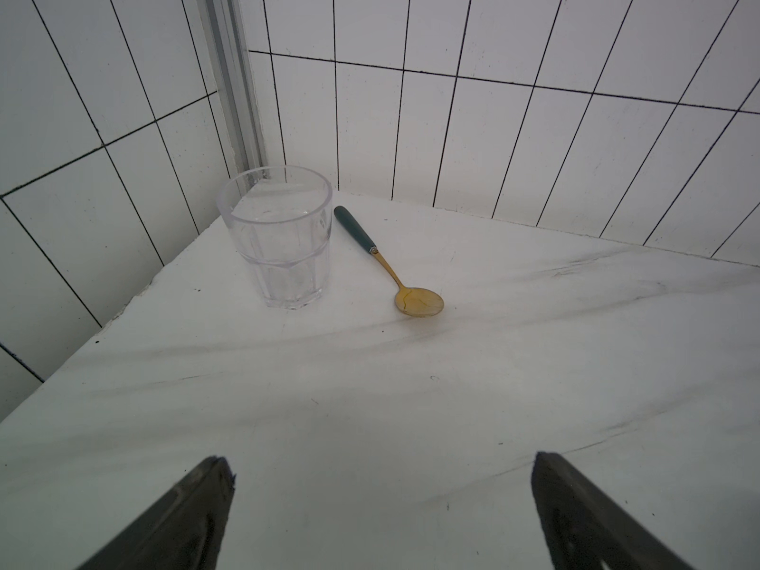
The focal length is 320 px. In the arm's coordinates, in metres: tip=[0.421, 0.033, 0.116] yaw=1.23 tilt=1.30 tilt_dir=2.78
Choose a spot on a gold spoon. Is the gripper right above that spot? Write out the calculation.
Gold spoon: pixel (418, 301)
Where the gripper would land: (356, 547)
Gap right in the picture: about 0.049 m
Gap up in the picture: about 0.158 m
Picture right, in the arm's axes = (cos(yaw), sin(yaw)) = (cos(1.23), sin(1.23)) = (0.334, 0.942)
Picture up, in the arm's axes = (-sin(yaw), cos(yaw)) = (-0.942, 0.334)
Move = gap right * picture right + gap up * picture up = 0.049 * (0.334, 0.942) + 0.158 * (-0.942, 0.334) = (-0.132, 0.099) m
Goal = tip + move = (0.421, 0.033) + (-0.132, 0.099) = (0.289, 0.132) m
Length of the move = sqrt((-0.132)^2 + 0.099^2) = 0.165 m
Lined up (within 0.02 m)? 0.165 >= 0.02, so no
